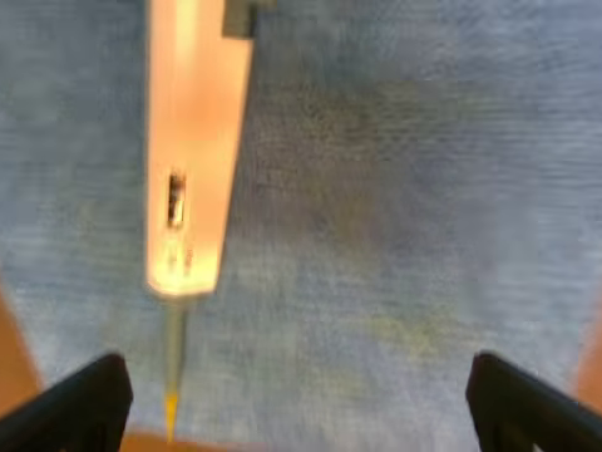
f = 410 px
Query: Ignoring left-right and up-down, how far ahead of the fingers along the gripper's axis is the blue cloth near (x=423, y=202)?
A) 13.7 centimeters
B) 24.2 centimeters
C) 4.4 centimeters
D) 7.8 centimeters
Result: D
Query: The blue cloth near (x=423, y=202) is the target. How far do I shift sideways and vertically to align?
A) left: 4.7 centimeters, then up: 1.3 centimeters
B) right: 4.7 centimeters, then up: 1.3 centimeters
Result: B
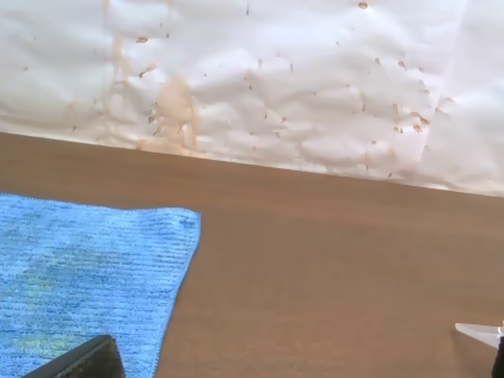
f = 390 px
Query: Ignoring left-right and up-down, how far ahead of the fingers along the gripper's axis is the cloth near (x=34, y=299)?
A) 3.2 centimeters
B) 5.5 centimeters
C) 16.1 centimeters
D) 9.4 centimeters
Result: C
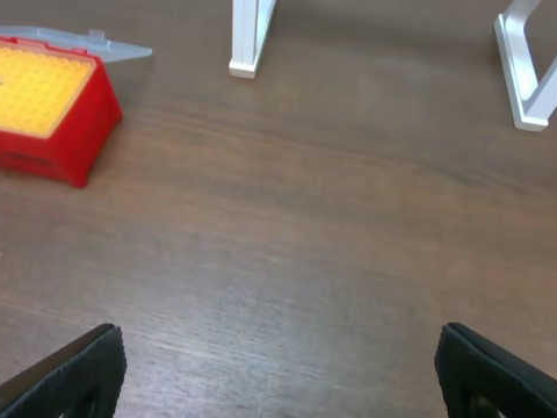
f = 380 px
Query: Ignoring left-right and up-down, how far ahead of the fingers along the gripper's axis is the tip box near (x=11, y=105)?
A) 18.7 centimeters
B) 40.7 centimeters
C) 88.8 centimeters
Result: A
